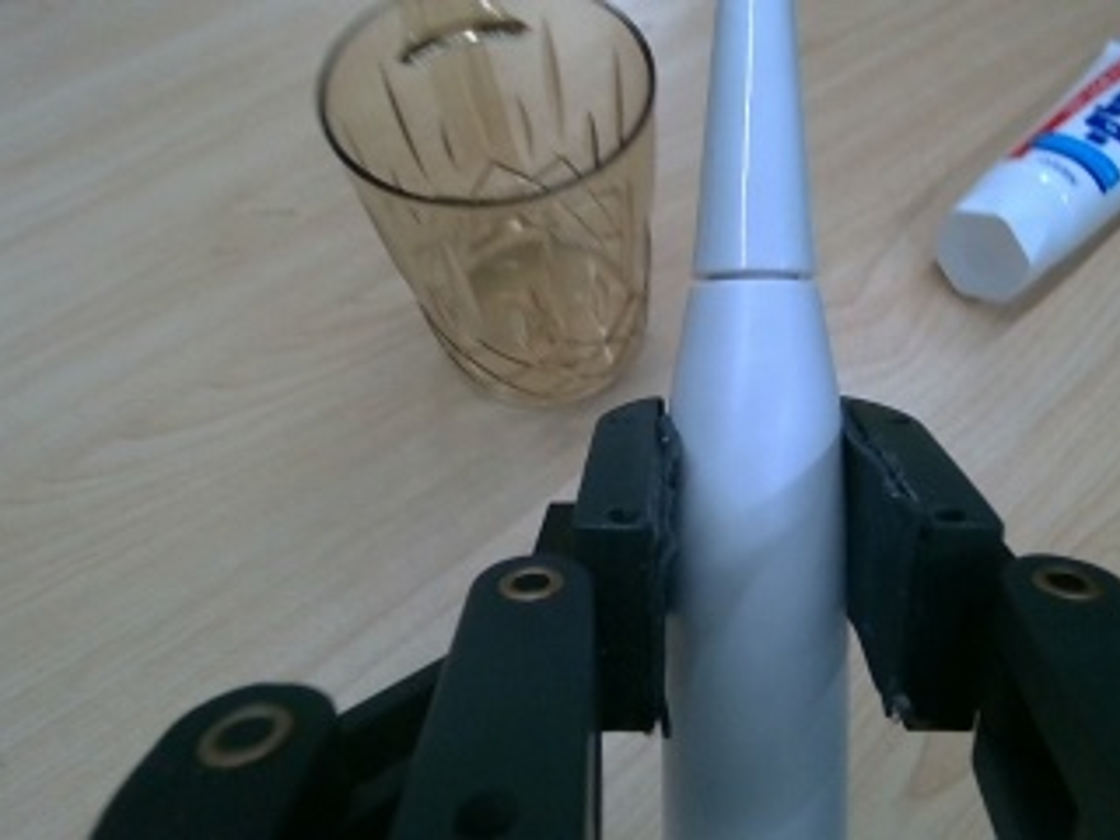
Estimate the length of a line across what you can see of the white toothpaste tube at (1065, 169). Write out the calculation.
True span ≈ 4.2 cm
Edge pixels: (1031, 135), (1115, 219)
Span in the image = √((1115 − 1031)² + (219 − 135)²) = 119 px
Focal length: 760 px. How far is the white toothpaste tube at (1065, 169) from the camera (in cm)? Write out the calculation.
Depth = focal length × true span ÷ span in the image = 760 × 4.2 ÷ 119 = 26.8 cm
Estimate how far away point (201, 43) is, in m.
0.32
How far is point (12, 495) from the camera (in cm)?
23.0
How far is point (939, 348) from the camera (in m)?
0.26
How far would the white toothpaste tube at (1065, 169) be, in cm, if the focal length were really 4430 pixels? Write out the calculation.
Depth = focal length × true span ÷ span in the image = 4430 × 4.2 ÷ 119 = 156.4 cm
